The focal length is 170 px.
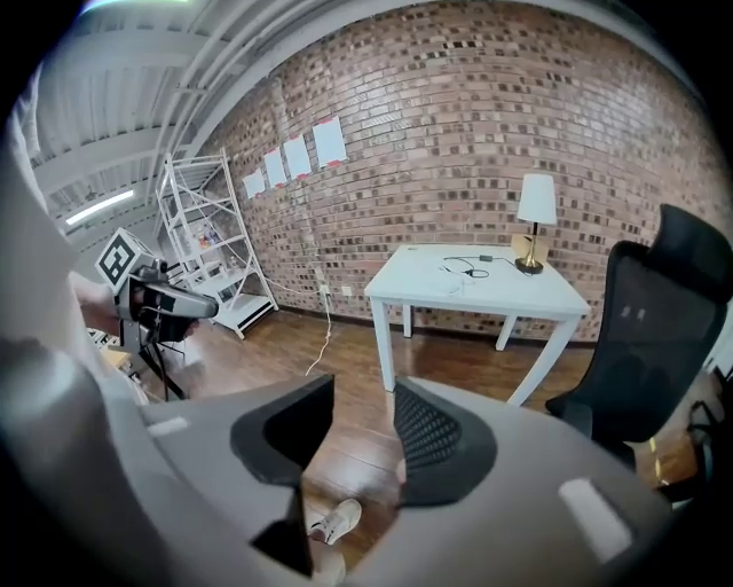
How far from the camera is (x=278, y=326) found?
5.996ft

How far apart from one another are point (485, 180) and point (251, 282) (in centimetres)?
264.9

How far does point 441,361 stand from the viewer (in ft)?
3.68

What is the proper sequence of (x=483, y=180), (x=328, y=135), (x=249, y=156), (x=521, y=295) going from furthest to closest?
(x=249, y=156)
(x=328, y=135)
(x=483, y=180)
(x=521, y=295)

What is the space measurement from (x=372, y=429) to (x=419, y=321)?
84.2 centimetres

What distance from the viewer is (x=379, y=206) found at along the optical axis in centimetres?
102.2

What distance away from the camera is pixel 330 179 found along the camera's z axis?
1.05 m

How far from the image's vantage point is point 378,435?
0.78 metres

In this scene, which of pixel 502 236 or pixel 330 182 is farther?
pixel 330 182

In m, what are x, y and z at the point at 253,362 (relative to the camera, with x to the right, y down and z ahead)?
(-1.033, 0.662, 1.382)

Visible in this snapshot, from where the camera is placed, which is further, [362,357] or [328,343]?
[328,343]

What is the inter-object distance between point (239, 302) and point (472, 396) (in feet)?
9.05

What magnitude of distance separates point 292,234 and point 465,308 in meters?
1.45

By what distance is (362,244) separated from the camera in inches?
47.64

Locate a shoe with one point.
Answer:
(336,522)

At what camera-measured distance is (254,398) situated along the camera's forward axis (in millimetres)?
67

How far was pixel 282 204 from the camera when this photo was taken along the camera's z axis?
51.55 inches

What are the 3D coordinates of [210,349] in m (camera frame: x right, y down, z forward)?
(-1.852, 0.687, 1.604)
